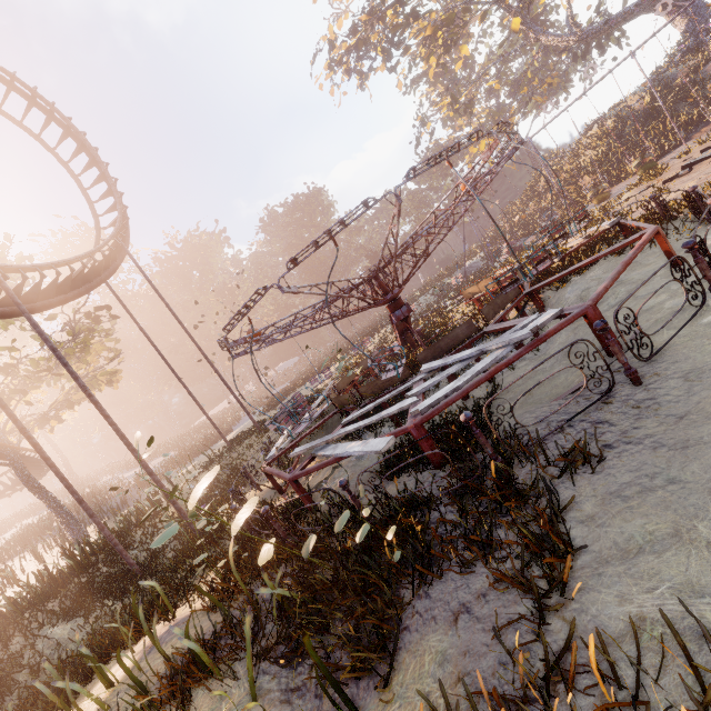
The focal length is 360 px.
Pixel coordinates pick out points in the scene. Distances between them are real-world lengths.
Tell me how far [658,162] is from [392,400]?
23164 mm

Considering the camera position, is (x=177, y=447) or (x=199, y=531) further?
(x=177, y=447)

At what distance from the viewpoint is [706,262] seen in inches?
191

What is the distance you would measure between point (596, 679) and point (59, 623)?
1306cm

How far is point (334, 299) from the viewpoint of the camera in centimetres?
1091

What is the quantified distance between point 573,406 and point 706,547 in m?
2.62

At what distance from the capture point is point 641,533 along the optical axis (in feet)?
9.27

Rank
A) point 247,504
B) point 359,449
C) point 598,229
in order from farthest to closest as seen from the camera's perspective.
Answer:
point 598,229 → point 359,449 → point 247,504

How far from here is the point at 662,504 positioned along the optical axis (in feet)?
9.59

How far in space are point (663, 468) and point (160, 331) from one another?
6662cm

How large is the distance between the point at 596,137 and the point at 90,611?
4067 centimetres

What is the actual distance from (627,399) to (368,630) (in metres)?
4.07

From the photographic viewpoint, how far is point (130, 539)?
40.2ft

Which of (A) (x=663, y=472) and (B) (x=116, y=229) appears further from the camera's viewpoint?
(B) (x=116, y=229)

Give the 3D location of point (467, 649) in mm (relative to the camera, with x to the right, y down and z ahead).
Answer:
(904, 2378, 2877)

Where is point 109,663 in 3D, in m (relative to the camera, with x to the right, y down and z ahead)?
(-4.81, 6.02, 6.95)

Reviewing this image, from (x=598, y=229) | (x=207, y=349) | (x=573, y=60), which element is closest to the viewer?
(x=598, y=229)

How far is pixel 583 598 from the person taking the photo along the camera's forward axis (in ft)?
8.68

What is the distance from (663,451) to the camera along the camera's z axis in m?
3.37

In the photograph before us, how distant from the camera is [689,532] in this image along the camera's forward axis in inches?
103

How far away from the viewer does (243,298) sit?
78.8 m

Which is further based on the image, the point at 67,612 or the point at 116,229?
the point at 116,229

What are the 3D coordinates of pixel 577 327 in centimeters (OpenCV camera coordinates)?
(463, -59, 743)
